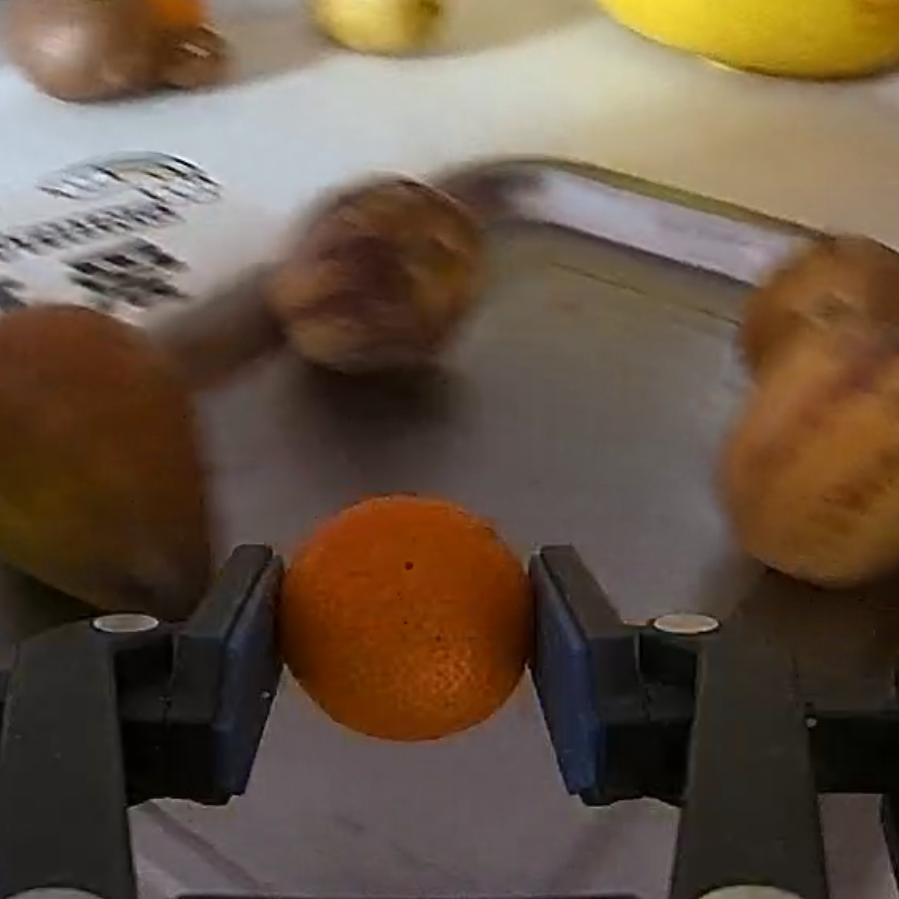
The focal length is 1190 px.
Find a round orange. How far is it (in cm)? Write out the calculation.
Pixel: (404, 618)
Edge pixels: (407, 494), (407, 743)
Apparent size = 743 − 494 = 249 px
True size ≈ 2.8 cm
Distance = focal length × true size / apparent size = 1190 × 2.8 / 249 = 13.4 cm
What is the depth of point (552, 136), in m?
0.44
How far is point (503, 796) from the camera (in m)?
0.19
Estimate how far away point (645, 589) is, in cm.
23.2
